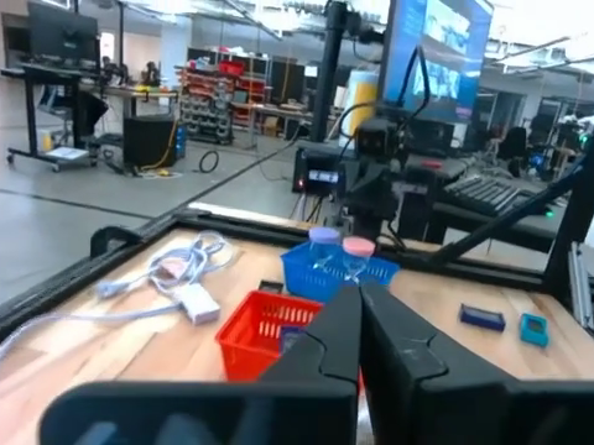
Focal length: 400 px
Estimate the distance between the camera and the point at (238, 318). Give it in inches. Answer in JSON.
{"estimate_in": 17}
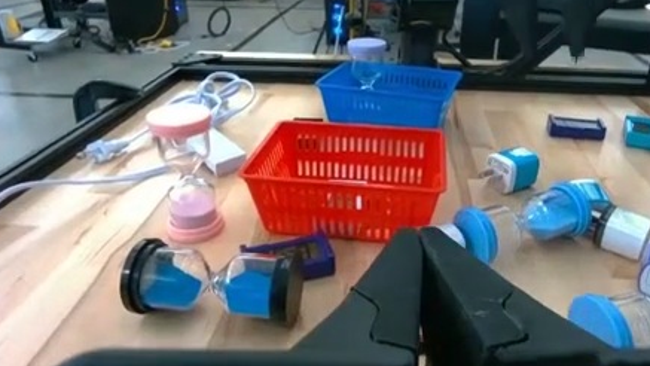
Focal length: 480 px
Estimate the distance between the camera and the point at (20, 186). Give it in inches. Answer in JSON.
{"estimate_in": 17}
